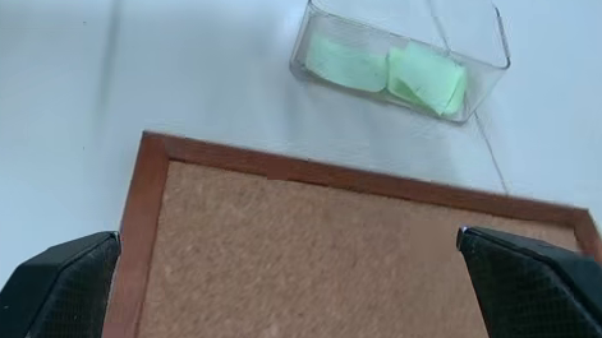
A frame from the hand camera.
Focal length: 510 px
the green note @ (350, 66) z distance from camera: 39.7 centimeters
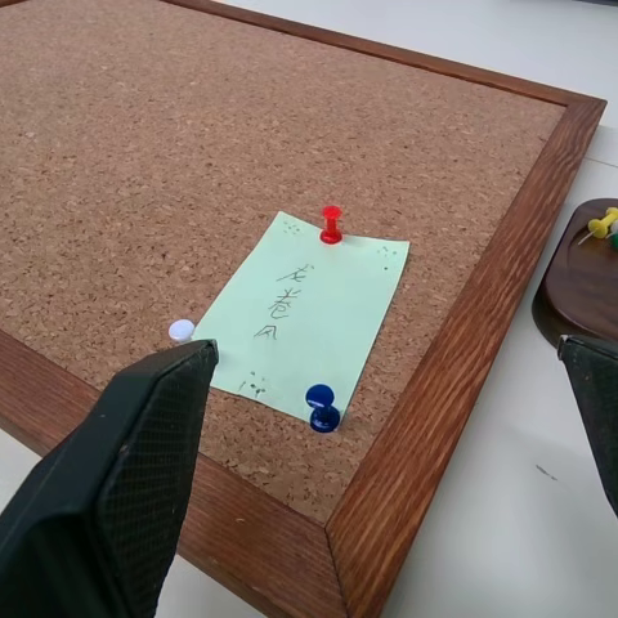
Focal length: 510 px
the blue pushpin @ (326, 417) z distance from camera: 12.6 centimeters
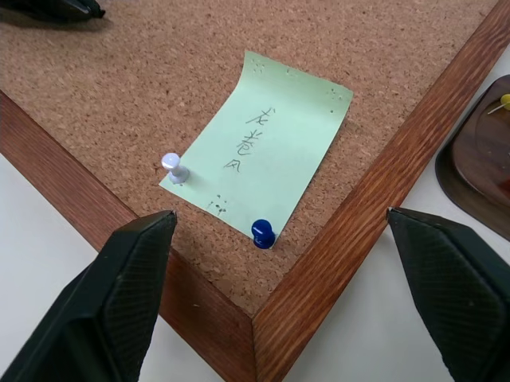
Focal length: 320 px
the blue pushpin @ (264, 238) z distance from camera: 10.6 centimeters
